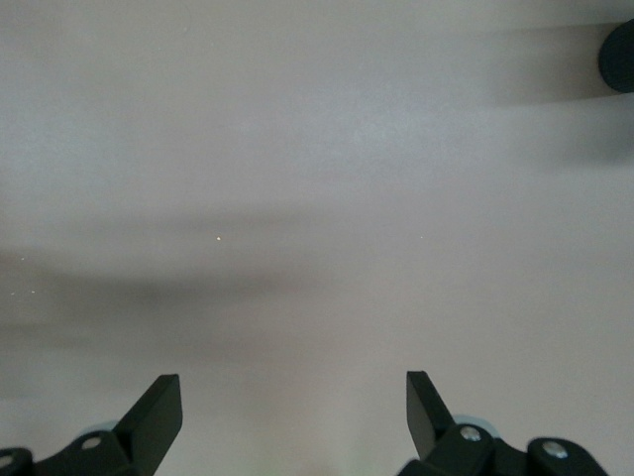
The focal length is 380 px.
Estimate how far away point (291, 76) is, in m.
0.551
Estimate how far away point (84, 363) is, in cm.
63.9
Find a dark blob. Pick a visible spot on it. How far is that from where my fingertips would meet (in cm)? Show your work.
Where the fingertips would meet: pixel (294, 379), depth: about 16.4 cm
Dark blob: pixel (619, 56), depth: about 51.0 cm
Ahead = object depth - fingertip depth = 51.0 - 16.4 = 34.6 cm
Right of the fingertips: about 41.3 cm
Down from the fingertips: about -30.6 cm
Distance = sqrt(ahead^2 + right^2 + down^2) = sqrt(34.6^2 + 41.3^2 + (-30.6)^2) = 62.0 cm
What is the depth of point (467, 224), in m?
0.588
